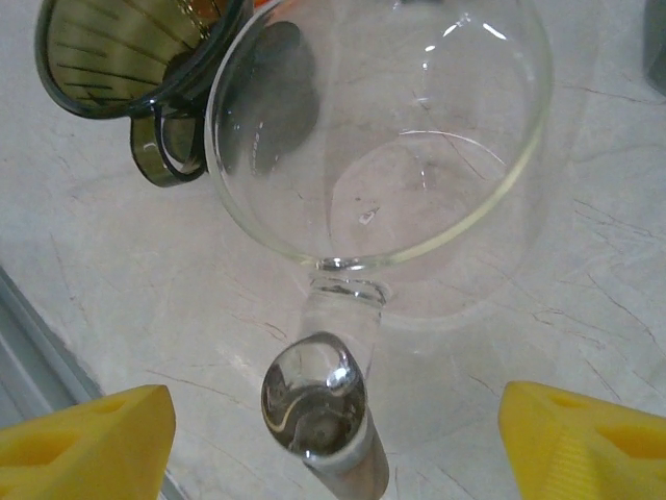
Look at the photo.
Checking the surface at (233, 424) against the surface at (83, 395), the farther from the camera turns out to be the surface at (83, 395).
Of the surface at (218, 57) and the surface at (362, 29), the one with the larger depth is the surface at (362, 29).
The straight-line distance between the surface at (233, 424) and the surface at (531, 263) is 0.155 m.
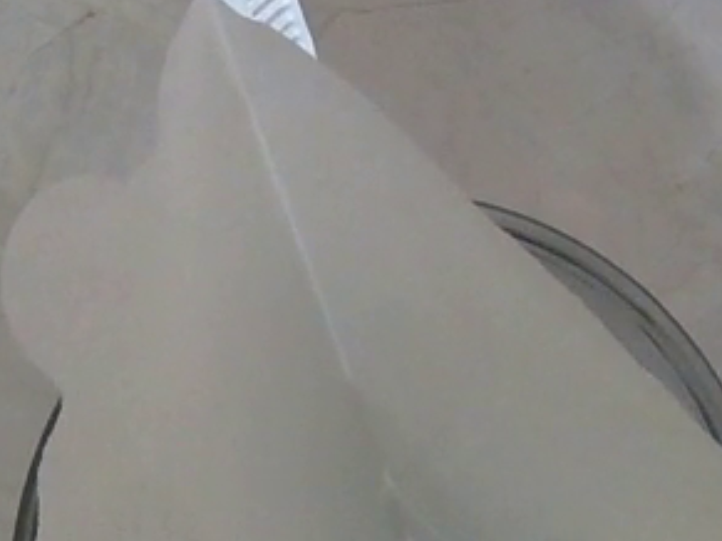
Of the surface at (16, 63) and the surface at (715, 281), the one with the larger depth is the surface at (715, 281).
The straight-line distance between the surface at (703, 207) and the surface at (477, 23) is 0.104 m.
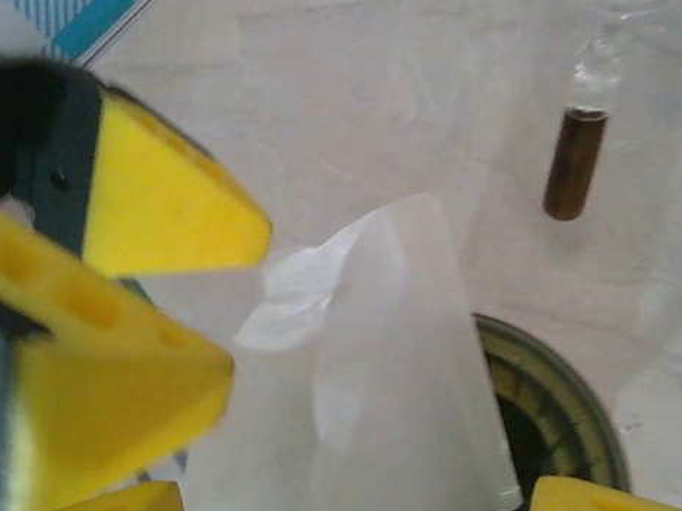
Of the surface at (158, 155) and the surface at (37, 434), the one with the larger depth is the surface at (158, 155).
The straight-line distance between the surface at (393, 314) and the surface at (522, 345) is 0.041 m.
